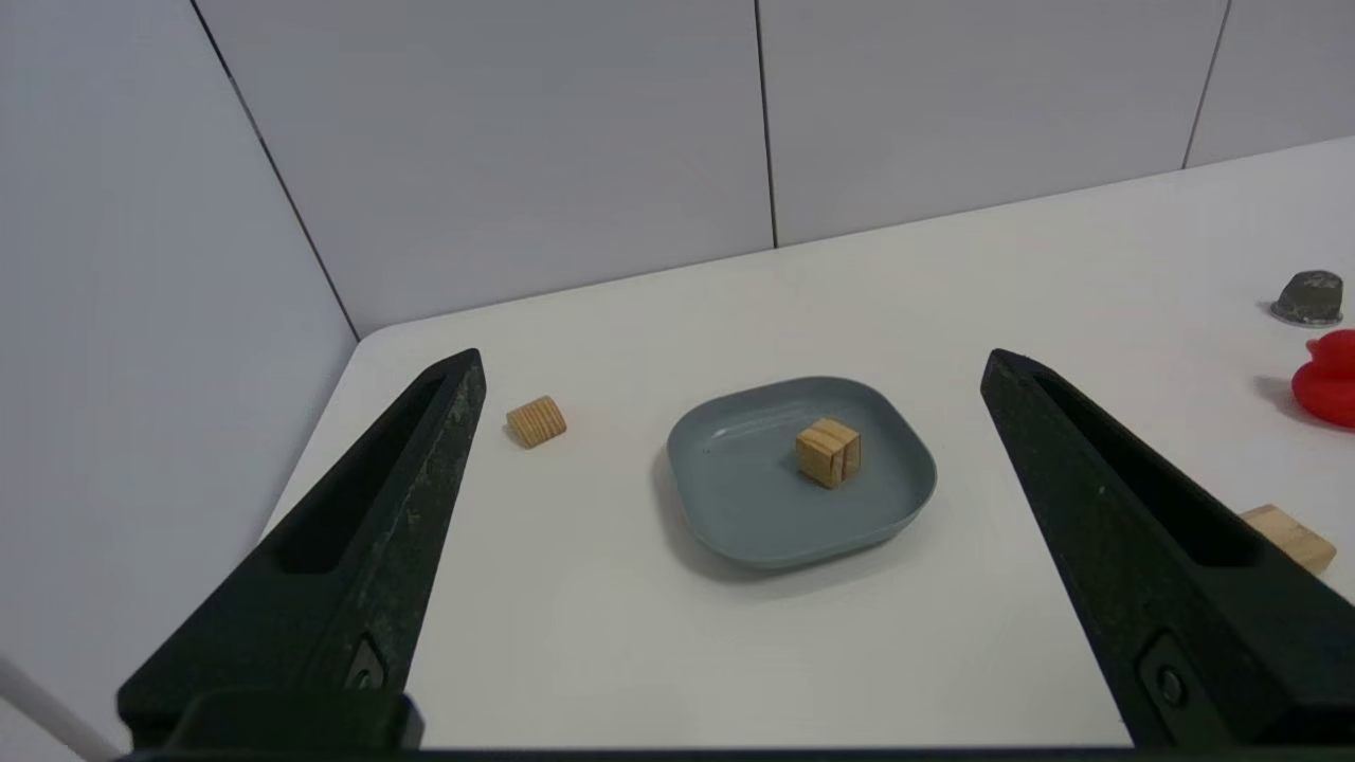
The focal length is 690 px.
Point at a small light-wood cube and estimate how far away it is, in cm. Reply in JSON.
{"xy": [826, 442], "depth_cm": 36.9}
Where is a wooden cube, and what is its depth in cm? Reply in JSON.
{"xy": [538, 419], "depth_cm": 45.8}
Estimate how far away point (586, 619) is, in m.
0.338
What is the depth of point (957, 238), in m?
0.597
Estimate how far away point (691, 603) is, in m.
0.334
